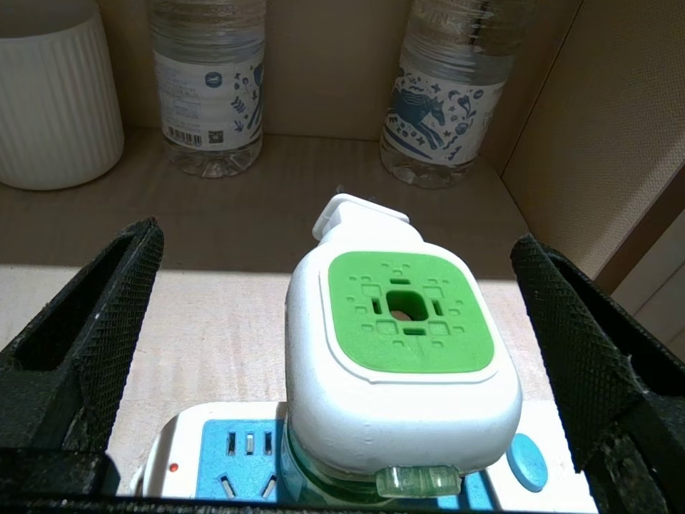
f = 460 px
Depth of point (124, 46) from the viewer, in centimetres? Tell me briefly. -> Looks like 31.7 centimetres.
Are the camera and point (438, 235) separated by more than 20 centimetres? -> yes
farther from camera: point (213, 352) than point (286, 137)? -> no
Estimate the camera's range to point (437, 59). (Unit: centimetres) Answer in a sentence. -> That's 28.5 centimetres.
What distance separates point (8, 98) from the camera, in centimetres? Tell me briefly. -> Estimated at 24.6 centimetres.
distance point (347, 145) and point (8, 98)
(Unit: centimetres) Tell me briefly. -> About 23.4 centimetres apart.
Depth to point (347, 145), please. (Unit: centimetres) Tell me briefly. -> Depth: 37.7 centimetres.
